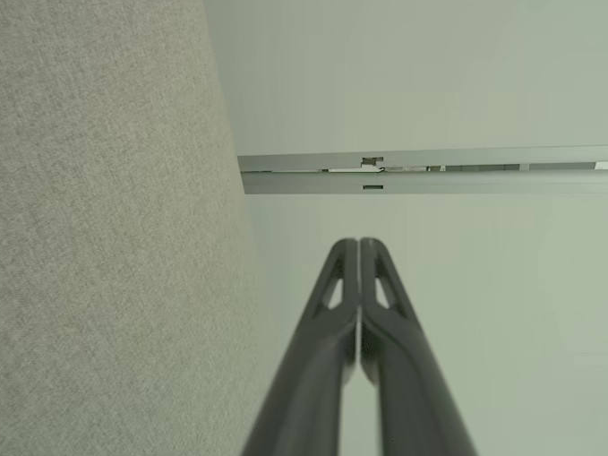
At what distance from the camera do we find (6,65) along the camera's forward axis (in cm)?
18.2

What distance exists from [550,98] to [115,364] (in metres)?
0.70

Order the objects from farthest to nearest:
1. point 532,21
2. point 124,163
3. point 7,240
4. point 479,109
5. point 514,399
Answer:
point 514,399 > point 479,109 > point 532,21 > point 124,163 > point 7,240

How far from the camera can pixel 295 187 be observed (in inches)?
30.78

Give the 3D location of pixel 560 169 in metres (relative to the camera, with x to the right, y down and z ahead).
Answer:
(0.450, -0.104, 0.719)

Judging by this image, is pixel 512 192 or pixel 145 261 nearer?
pixel 145 261

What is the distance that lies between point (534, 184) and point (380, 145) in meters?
0.28

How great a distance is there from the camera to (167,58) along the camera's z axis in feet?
1.00

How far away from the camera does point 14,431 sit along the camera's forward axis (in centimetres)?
18.4

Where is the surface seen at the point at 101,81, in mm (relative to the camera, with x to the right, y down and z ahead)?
(-106, -78, 237)

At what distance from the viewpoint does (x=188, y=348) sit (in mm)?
318

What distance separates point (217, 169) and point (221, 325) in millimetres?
132

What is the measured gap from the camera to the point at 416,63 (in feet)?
2.11

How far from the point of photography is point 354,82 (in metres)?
0.67

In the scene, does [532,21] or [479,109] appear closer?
[532,21]

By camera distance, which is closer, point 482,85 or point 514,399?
point 482,85

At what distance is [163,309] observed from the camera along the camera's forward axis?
11.32 inches

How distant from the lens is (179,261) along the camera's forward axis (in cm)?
31.1

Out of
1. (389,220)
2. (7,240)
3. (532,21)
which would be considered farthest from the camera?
(389,220)

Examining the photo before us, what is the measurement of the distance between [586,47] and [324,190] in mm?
468

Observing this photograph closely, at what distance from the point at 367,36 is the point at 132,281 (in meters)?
0.53

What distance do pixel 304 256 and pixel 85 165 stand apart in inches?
25.47

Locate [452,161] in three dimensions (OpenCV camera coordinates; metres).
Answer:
(0.256, -0.115, 0.720)
